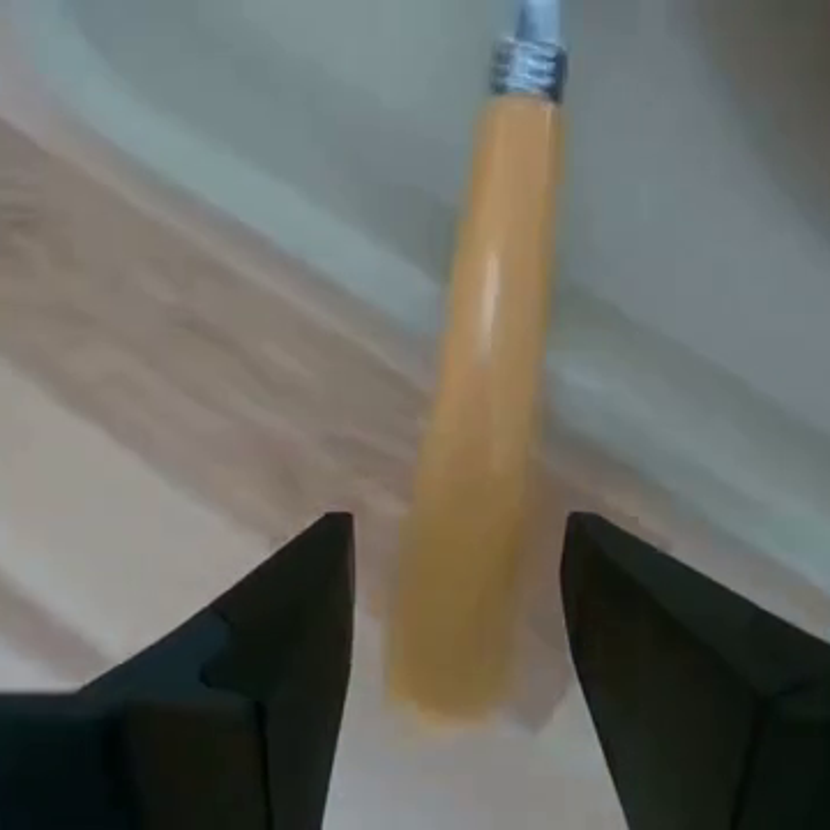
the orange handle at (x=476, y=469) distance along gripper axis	0.5 centimetres.
